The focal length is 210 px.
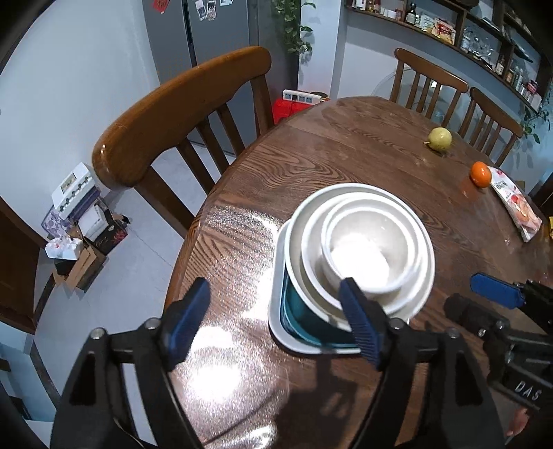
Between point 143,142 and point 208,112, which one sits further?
point 208,112

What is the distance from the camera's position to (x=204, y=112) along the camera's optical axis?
1.077 ft

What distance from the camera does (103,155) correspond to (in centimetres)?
16.0

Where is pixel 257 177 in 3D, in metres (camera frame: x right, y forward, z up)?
(-0.029, 0.304, 0.072)

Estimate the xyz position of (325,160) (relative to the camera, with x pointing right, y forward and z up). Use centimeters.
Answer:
(7.7, 32.5, 10.6)

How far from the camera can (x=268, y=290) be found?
21.8 cm

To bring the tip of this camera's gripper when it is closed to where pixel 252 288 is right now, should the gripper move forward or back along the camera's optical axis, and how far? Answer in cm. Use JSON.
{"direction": "forward", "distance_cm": 8.9}

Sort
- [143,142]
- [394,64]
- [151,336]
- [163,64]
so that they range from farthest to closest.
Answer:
[163,64] → [394,64] → [143,142] → [151,336]

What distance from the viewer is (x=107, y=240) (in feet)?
3.307

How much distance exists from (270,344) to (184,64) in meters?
1.433

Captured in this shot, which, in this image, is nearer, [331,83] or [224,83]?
[224,83]

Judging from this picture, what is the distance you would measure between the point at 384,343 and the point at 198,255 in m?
0.221

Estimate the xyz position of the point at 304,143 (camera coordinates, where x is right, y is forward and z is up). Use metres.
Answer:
(0.046, 0.347, 0.143)

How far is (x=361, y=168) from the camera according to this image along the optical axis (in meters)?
0.316

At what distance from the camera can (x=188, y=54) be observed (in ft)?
2.760

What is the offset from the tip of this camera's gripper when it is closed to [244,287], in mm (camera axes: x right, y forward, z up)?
(-35, 89, -31)

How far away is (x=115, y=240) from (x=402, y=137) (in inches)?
59.47

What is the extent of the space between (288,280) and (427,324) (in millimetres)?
183

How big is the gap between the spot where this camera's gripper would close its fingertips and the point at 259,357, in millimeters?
109

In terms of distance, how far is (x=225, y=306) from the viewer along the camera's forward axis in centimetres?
20.8

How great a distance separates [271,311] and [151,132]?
0.263 metres

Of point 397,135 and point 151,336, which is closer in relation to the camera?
point 151,336

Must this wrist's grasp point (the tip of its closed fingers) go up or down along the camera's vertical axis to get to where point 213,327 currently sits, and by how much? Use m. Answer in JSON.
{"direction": "down", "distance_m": 0.071}

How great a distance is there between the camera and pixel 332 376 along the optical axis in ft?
0.551

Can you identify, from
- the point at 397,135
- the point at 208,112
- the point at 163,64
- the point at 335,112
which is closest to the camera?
the point at 208,112

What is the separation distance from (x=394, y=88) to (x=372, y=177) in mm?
964

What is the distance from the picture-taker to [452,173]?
328 millimetres
